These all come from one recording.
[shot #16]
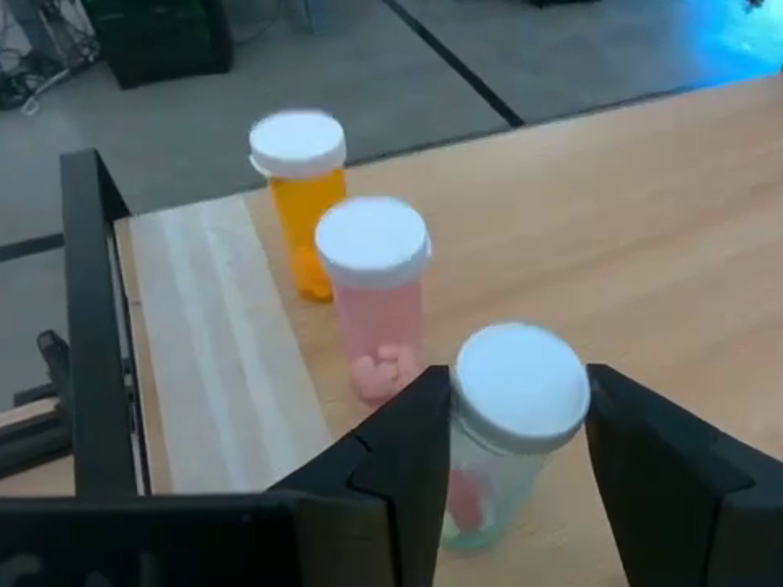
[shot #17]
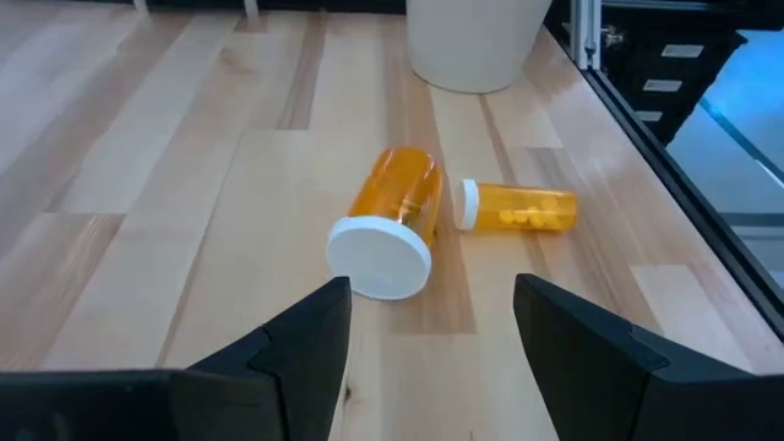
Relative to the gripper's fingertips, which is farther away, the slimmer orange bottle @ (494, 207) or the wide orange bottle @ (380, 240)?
slimmer orange bottle
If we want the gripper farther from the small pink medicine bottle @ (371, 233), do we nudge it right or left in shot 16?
right
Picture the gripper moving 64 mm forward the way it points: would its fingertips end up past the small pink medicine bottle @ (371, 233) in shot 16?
Yes
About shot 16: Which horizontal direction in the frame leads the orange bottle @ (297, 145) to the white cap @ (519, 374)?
right
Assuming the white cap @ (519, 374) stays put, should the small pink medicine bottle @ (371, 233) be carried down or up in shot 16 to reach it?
down
